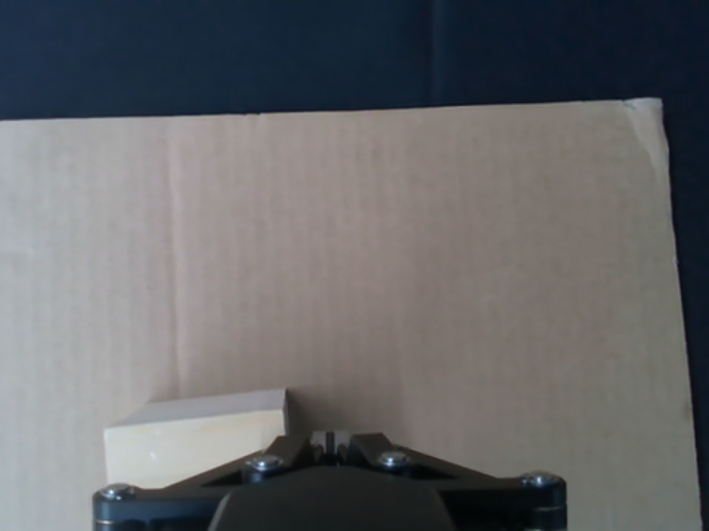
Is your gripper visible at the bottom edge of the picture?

Yes, your black gripper can be seen at the bottom edge.

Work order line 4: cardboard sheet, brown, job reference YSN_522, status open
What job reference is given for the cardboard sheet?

The job reference for the cardboard sheet is YSN_522.

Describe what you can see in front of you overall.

A flat sheet of brown cardboard fills most of the view, with a dark navy surface showing beyond its top and right edges. A pale, box-shaped object sits at the lower left, partly hidden by your black gripper at the bottom.

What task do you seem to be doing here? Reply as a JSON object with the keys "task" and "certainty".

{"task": "possibly approaching or having just released a pale box-shaped object on a sheet of cardboard", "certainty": "low"}

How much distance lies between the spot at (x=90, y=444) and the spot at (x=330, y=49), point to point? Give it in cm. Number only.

20.2

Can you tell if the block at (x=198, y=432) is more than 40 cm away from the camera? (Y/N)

N

